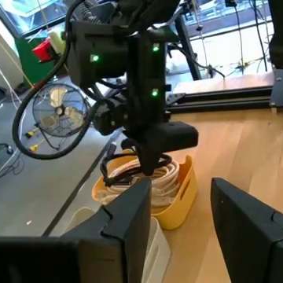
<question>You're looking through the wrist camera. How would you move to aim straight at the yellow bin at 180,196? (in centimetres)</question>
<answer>right by 3.2cm, then down by 19.0cm</answer>
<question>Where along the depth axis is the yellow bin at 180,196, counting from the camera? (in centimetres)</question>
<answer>45.9cm</answer>
